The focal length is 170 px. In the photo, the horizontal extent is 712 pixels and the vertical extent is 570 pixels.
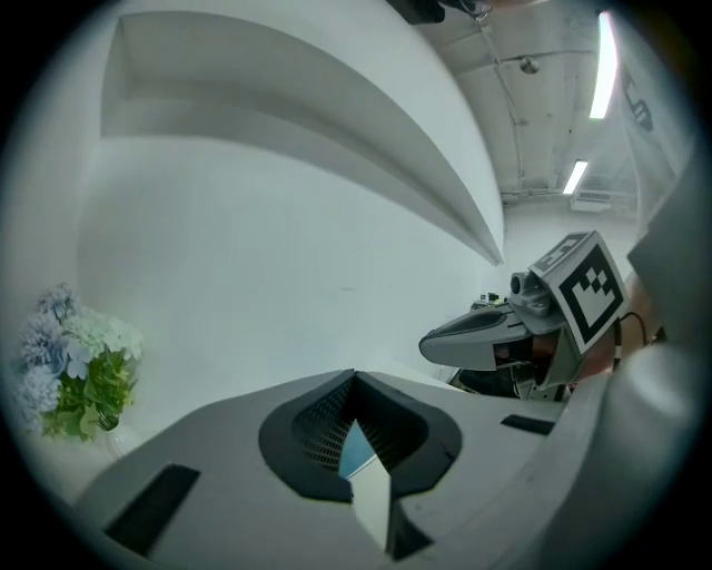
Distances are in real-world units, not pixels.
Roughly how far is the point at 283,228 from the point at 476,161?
51.99 inches

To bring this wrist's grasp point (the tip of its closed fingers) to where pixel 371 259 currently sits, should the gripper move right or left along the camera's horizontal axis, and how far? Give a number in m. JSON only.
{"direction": "right", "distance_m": 0.034}

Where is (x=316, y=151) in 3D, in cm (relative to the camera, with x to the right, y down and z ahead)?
(-9.0, -30.5, 32.1)

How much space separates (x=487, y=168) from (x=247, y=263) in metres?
2.292

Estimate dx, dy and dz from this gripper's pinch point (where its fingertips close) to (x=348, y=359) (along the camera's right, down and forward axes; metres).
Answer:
(-0.028, 0.155, 0.341)

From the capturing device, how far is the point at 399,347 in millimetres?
625

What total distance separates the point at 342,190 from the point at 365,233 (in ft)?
0.414

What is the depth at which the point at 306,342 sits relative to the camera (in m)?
0.362

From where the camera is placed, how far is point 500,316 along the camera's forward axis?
13.4 cm

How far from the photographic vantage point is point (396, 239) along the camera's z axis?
539 mm

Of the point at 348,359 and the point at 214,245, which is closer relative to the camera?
the point at 214,245

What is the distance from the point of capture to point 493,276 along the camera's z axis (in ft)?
9.144

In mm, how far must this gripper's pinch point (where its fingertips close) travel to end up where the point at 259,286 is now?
262

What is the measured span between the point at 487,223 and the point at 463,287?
0.540 m

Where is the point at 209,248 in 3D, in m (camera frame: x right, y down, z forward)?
(-0.241, -0.060, 0.223)

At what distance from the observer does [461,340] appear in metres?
0.126

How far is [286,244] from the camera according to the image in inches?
12.30

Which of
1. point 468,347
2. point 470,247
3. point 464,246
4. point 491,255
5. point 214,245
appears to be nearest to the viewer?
point 468,347

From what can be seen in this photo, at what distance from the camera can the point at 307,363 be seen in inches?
14.44

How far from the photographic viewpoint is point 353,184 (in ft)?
1.311

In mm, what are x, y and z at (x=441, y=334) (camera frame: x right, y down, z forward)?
(85, 49, 154)

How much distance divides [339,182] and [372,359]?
0.521 metres

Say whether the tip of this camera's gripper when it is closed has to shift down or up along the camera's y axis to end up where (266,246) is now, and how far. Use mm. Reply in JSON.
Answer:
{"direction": "up", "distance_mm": 125}

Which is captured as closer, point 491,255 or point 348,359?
point 348,359

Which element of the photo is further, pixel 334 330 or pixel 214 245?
pixel 334 330

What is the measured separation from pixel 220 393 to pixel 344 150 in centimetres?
61.8

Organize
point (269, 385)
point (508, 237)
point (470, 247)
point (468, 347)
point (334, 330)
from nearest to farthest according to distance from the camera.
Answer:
point (468, 347) → point (269, 385) → point (334, 330) → point (470, 247) → point (508, 237)
